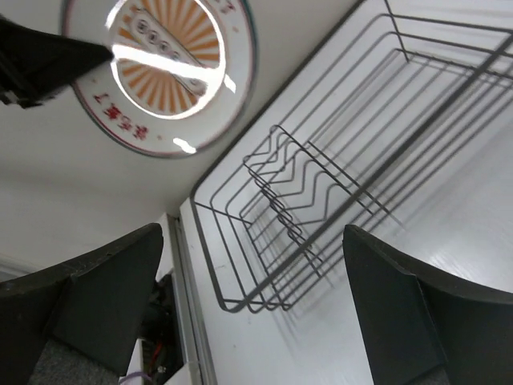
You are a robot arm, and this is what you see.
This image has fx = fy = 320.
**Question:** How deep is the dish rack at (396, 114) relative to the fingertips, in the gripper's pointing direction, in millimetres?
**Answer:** 287 millimetres

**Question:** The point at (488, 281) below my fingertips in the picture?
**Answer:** yes

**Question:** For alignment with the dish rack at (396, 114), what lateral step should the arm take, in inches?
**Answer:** right: 7.5 inches

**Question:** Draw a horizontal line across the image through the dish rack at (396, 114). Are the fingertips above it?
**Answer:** no

